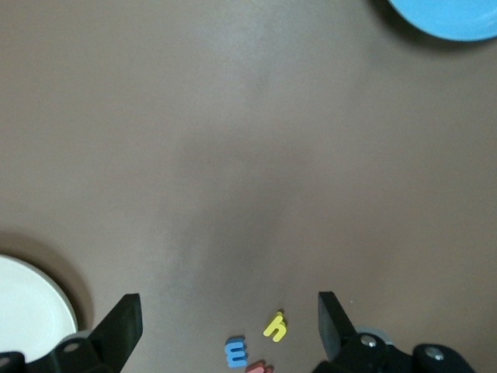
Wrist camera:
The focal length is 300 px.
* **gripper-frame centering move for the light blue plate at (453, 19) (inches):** right by 8.0, up by 8.0
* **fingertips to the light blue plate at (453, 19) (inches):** 12.6
